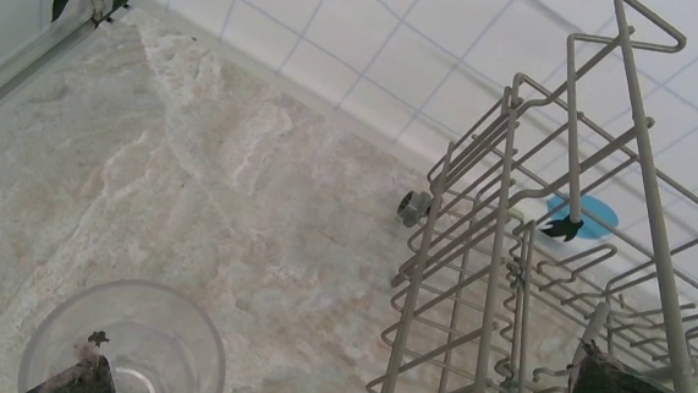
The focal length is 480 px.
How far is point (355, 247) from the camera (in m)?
0.42
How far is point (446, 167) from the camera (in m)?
0.39
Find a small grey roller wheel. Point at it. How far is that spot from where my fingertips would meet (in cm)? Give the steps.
Where the fingertips would meet: pixel (345, 380), depth ≈ 9.6 cm
Small grey roller wheel: pixel (415, 206), depth ≈ 42.9 cm
Ahead = object depth − fingertip depth = 42.9 − 9.6 = 33.3 cm
Right of the fingertips ≈ 6.7 cm
Down from the fingertips ≈ -4.1 cm
Distance = √(ahead² + right² + down²) = √(33.3² + 6.7² + (-4.1)²) = 34.2 cm
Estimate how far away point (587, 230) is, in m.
0.57
